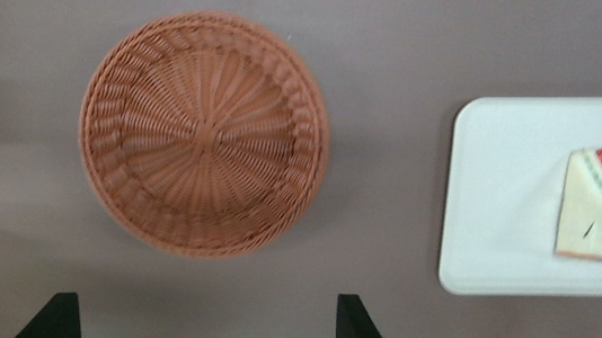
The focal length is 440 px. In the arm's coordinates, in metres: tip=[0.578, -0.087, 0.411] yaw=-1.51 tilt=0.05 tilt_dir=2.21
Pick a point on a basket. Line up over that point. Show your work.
Basket: at (204, 129)
Spot straight below the gripper: (246, 140)
Gap right in the picture ≈ -0.053 m
Gap up in the picture ≈ 0.015 m
Picture right, in the arm's axes = (cos(yaw), sin(yaw)) = (cos(-1.51), sin(-1.51)) = (0.061, -0.998)
Picture up, in the arm's axes = (-sin(yaw), cos(yaw)) = (0.998, 0.061)
Move = gap right × picture right + gap up × picture up = -0.053 × (0.061, -0.998) + 0.015 × (0.998, 0.061) = (0.012, 0.054) m
Target = tip + move = (0.578, -0.087) + (0.012, 0.054) = (0.590, -0.033) m
Length of the move = √(0.012² + 0.054²) = 0.055 m
Lined up to begin with (within 0.02 m)? 0.055 ≥ 0.02, so no
